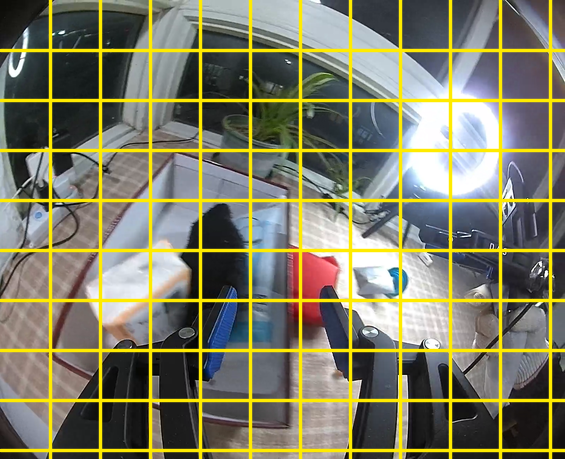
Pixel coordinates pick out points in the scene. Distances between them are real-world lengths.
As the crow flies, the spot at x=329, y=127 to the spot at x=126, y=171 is 49.9 cm.
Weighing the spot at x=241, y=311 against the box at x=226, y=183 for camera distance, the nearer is the spot at x=241, y=311.
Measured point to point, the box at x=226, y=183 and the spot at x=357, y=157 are 41.7 cm apart.
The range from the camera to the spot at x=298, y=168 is 59.5 cm.
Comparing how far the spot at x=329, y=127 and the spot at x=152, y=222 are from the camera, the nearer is the spot at x=152, y=222.
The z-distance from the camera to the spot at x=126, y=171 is 35.1 cm.
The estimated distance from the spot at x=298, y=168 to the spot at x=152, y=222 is 42.7 cm.
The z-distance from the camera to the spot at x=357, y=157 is 56.6 cm.
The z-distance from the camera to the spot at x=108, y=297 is 11.4 cm.
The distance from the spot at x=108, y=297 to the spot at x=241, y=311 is 11.8 cm.
